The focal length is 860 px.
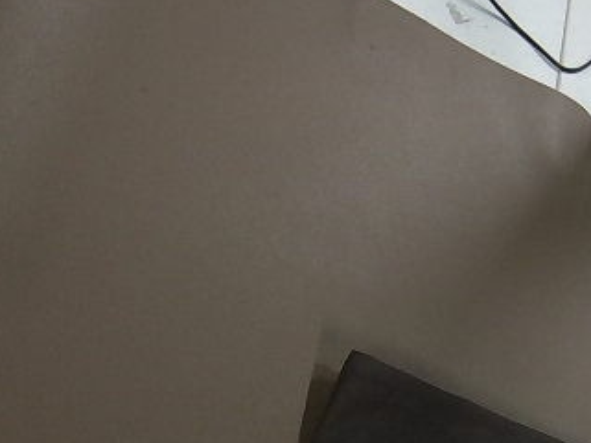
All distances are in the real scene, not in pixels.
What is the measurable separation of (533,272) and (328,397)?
0.14 meters

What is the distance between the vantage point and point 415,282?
39.7 cm

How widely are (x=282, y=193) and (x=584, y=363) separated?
181mm

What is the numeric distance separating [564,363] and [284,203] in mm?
166

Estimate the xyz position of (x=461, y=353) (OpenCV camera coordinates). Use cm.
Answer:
(7.8, 6.2, 39.5)

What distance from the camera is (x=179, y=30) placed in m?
0.39

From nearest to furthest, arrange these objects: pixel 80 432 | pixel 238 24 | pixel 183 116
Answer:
pixel 80 432
pixel 183 116
pixel 238 24

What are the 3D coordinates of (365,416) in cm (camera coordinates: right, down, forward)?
(3.0, 8.3, 36.0)

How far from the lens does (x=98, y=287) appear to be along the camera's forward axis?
1.096ft

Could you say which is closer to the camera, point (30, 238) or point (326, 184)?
point (30, 238)

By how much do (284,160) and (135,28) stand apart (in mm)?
85

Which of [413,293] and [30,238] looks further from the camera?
[413,293]

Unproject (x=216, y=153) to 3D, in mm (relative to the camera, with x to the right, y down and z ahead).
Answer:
(-34, -29, 375)

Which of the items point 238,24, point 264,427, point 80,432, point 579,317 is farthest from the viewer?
point 579,317

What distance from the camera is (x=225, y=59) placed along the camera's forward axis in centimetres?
39.4

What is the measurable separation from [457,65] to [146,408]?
24.8 centimetres

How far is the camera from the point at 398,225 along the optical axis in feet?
1.33

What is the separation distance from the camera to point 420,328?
0.39m

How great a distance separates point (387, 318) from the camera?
384 mm

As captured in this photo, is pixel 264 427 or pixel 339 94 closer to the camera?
pixel 264 427

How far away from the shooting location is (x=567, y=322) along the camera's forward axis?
1.412 feet

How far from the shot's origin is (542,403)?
406 mm

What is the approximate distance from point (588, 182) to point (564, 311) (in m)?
0.08
